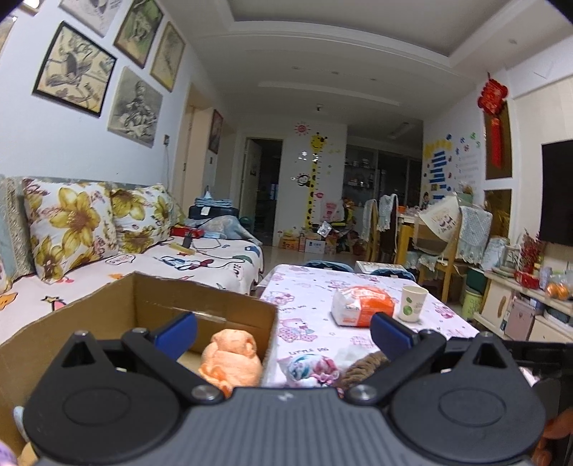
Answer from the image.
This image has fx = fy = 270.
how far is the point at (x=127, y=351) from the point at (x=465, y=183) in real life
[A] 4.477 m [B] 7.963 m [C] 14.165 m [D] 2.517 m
D
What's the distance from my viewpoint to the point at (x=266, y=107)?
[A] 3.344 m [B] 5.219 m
A
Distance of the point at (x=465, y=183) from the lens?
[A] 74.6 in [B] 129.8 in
A
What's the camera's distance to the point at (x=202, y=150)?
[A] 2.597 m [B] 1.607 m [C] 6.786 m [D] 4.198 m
A
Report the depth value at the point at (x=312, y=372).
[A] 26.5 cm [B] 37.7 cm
A
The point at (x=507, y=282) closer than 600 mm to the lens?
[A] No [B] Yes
A
